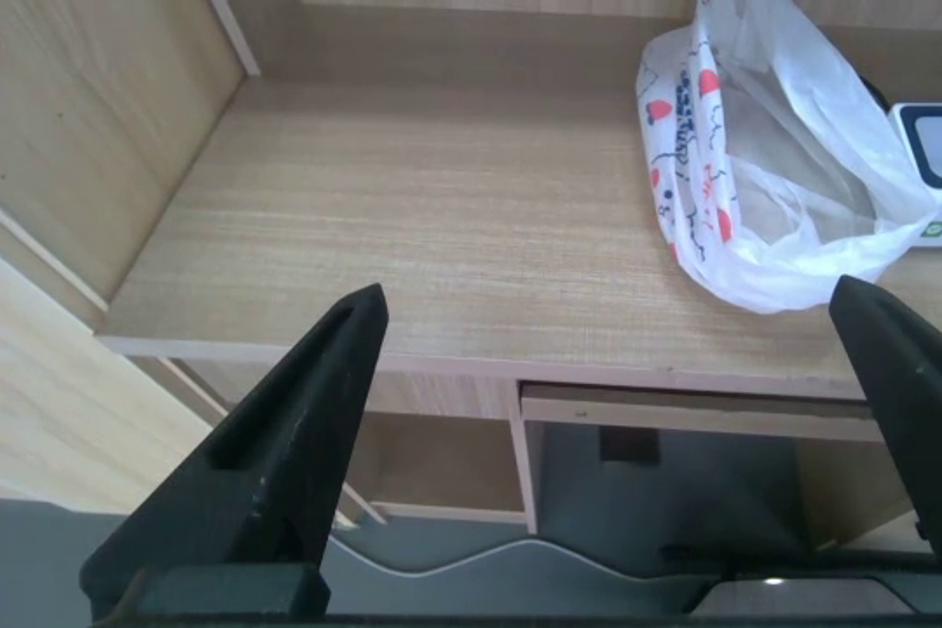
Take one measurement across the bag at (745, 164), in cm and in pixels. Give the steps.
Real span ≈ 20.1 cm
Edges: (658, 215), (869, 93)
Span in the image = √((869 − 658)² + (215 − 93)²) = 244 px
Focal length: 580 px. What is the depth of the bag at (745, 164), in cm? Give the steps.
Depth = focal length × real span / span in the image = 580 × 20.1 / 244 = 47.8 cm
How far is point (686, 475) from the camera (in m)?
1.037
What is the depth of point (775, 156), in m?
0.508
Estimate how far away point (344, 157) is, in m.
0.514
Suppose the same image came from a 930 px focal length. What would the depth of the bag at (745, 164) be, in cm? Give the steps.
Depth = focal length × real span / span in the image = 930 × 20.1 / 244 = 76.6 cm
